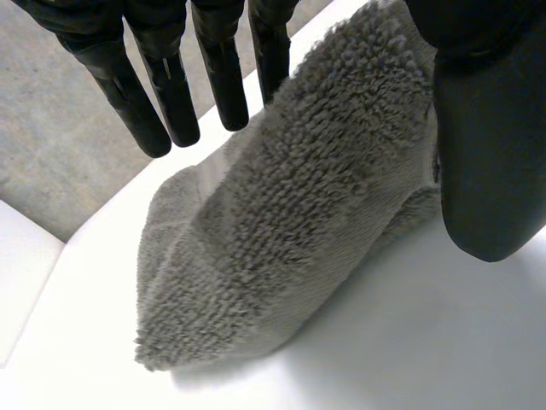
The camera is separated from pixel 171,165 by 51 cm.
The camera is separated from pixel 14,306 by 42 cm.
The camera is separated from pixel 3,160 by 55 cm.
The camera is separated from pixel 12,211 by 56 cm.
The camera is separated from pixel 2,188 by 56 cm.
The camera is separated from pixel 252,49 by 61 cm.
